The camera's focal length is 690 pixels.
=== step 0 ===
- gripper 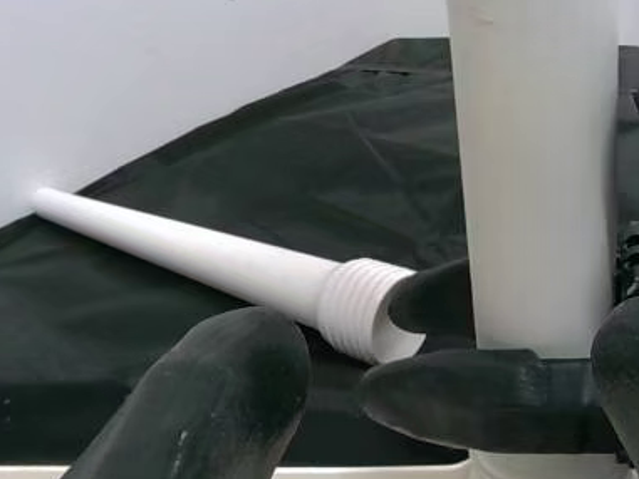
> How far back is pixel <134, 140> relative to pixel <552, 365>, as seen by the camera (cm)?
42.4 centimetres
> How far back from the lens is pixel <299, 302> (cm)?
32.0 centimetres
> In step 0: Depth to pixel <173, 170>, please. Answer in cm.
57.9 centimetres
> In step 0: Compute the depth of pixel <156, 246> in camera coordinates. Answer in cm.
40.6 centimetres
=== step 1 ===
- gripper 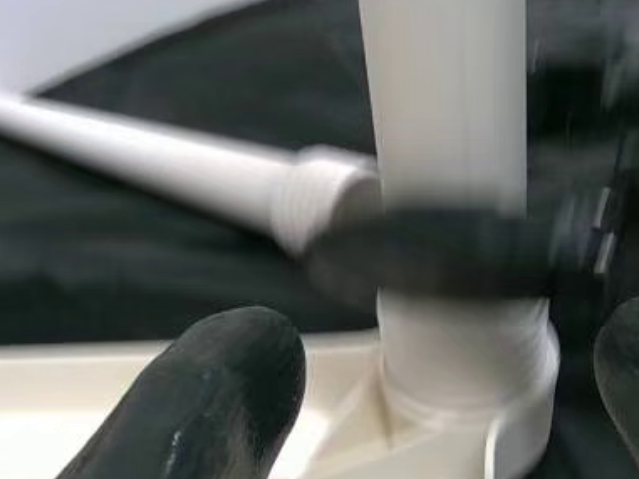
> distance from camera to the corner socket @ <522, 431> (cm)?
16.7 centimetres
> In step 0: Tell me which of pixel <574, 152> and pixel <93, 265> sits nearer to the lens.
pixel <574, 152>
